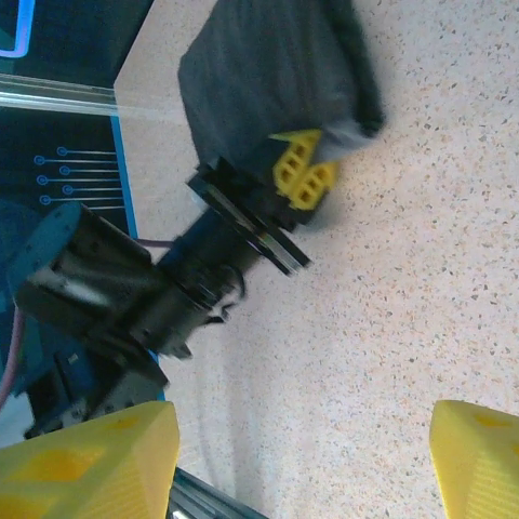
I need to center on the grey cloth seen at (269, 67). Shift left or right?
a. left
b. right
a

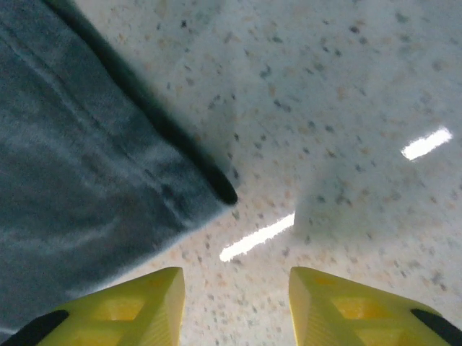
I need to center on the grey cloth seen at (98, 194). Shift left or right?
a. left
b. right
a

